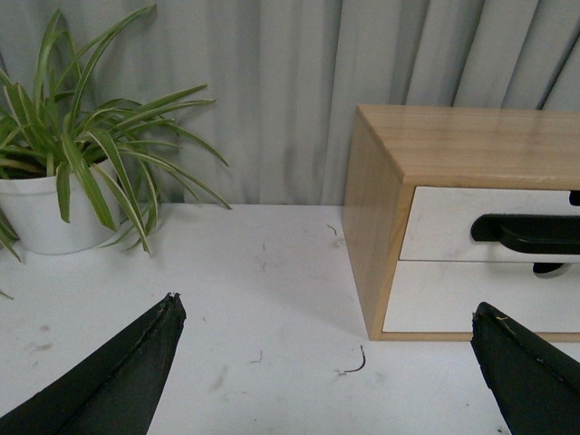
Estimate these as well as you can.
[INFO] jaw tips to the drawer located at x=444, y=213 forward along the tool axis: 8.3 in
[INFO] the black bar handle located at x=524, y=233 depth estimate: 12.5 in
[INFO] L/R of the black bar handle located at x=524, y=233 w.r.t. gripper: right
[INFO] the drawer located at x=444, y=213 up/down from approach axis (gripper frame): down by 3.4 in
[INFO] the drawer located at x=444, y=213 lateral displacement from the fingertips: right by 5.2 in
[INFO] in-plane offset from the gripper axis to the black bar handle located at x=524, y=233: right by 7.8 in, down by 3.8 in
